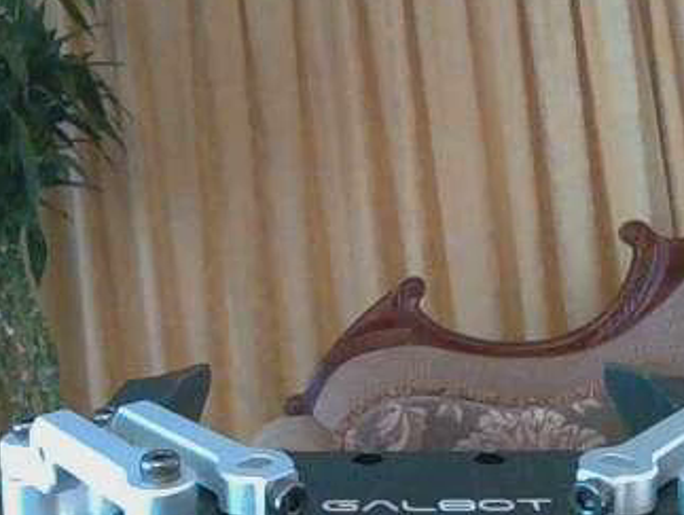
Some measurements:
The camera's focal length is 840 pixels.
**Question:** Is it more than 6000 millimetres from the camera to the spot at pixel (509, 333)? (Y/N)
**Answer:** N.

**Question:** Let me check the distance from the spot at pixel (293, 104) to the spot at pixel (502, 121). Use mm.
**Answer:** Approx. 651 millimetres.

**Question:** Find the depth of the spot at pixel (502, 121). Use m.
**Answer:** Approx. 2.516 metres.

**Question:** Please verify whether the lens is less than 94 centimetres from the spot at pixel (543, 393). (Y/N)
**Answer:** N.

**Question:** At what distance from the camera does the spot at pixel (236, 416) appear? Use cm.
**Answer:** Approx. 267.3 centimetres.

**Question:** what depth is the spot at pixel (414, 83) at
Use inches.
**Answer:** Approx. 99.9 inches.

